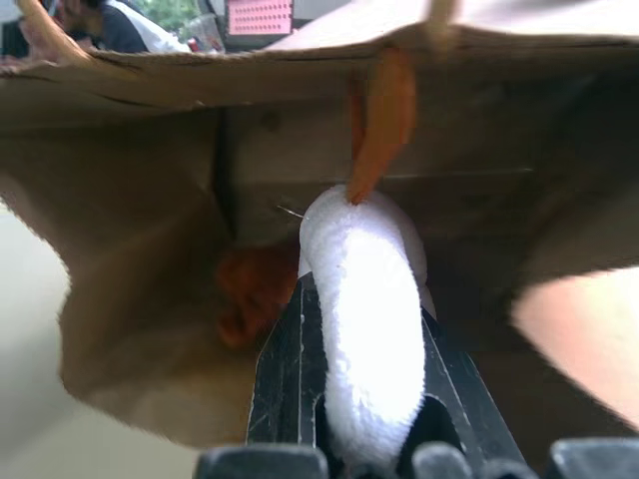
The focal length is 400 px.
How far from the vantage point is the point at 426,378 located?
0.190 ft

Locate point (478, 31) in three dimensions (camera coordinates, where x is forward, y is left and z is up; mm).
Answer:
(60, -25, 32)

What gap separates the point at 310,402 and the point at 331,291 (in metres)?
0.016

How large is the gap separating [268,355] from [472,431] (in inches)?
1.26

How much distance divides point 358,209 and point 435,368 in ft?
0.096

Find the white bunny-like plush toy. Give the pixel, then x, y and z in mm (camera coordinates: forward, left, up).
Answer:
(365, 289), at (60, -7, -8)

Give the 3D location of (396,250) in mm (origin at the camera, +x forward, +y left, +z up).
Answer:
(67, -13, -2)

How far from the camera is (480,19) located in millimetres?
75

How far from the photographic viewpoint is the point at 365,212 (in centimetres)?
7.1

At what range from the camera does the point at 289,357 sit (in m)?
0.060

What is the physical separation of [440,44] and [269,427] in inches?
2.47

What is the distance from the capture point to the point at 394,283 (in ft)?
0.204

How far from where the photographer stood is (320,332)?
0.201 ft

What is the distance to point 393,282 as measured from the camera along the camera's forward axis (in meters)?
0.062

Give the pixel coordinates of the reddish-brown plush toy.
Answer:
[251,295]

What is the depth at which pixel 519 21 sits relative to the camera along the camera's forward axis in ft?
0.227
